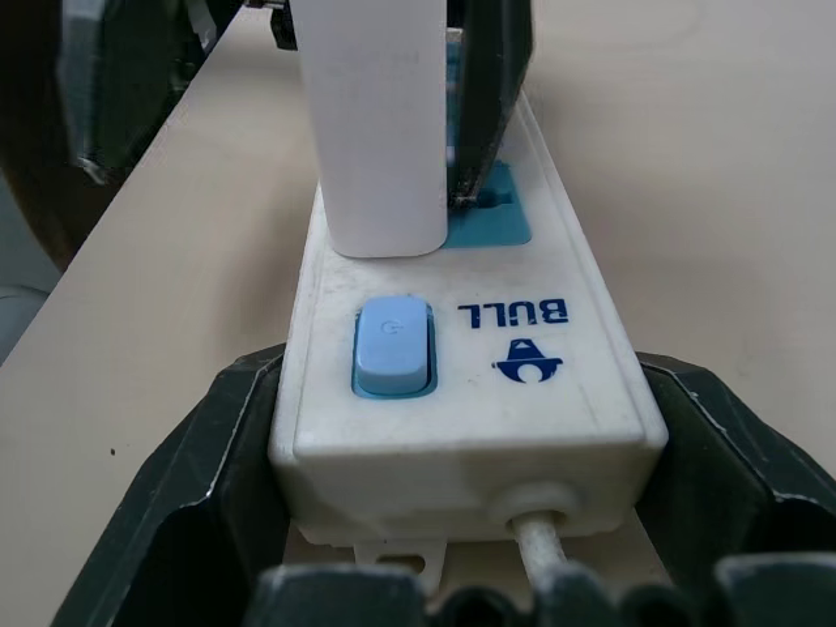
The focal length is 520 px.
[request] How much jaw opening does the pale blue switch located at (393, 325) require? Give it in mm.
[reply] 11 millimeters
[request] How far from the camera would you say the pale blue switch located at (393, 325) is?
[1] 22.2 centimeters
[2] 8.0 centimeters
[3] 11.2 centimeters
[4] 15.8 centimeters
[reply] [2]
